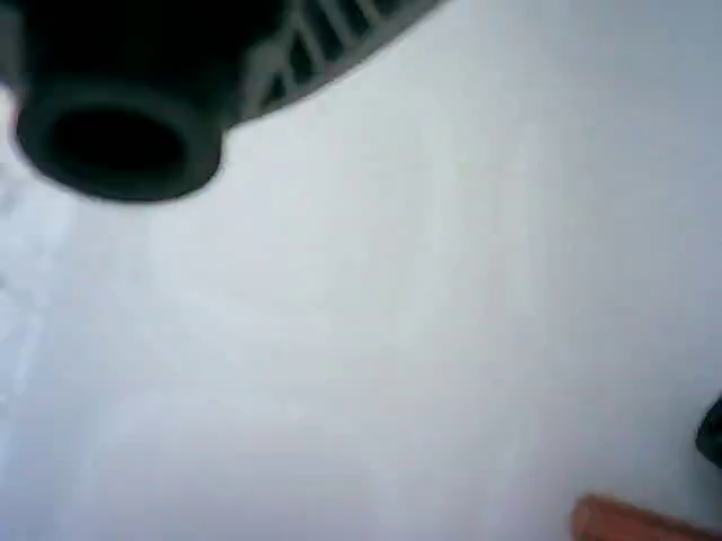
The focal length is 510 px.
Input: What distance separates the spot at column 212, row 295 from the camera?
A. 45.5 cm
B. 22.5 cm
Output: B.
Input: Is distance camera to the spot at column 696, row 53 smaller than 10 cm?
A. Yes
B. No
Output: B.
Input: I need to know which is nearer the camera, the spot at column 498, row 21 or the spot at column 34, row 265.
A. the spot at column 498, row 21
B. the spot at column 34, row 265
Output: A.
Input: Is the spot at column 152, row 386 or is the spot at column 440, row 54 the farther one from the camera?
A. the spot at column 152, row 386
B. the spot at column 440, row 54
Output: A.
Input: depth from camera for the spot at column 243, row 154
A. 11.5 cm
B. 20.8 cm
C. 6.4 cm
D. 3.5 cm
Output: B.
